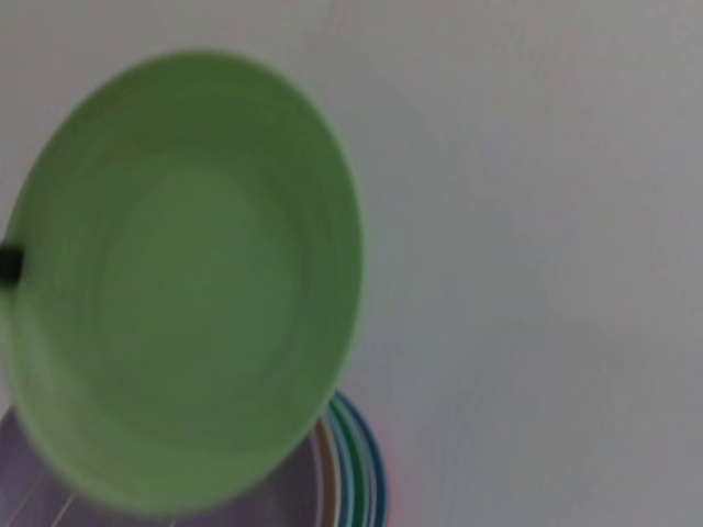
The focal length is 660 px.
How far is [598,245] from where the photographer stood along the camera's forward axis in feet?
1.77

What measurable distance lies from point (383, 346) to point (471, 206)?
14.1cm

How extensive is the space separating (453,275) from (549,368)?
0.352 ft

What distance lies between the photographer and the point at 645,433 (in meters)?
0.50

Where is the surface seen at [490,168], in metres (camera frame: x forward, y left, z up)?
(0.577, -0.114, 0.084)

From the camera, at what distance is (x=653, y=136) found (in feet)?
1.82

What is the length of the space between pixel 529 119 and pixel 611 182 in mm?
89

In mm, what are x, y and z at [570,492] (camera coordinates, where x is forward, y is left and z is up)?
(497, -157, -169)

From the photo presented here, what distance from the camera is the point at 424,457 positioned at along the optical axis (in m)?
0.53

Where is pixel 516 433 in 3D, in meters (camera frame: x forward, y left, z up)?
(0.517, -0.122, -0.130)

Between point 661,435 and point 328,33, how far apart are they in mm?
457

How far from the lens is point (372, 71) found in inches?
24.66

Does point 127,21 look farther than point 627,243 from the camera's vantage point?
Yes

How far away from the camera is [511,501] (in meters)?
0.50

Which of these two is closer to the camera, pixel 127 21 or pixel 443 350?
pixel 443 350

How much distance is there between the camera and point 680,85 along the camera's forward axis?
0.56 m

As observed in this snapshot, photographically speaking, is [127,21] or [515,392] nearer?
[515,392]

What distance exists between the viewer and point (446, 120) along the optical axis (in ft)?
1.96

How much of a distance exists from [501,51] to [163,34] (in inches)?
13.32

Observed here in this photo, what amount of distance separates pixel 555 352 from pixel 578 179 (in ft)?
0.48

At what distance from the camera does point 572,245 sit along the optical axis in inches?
21.47
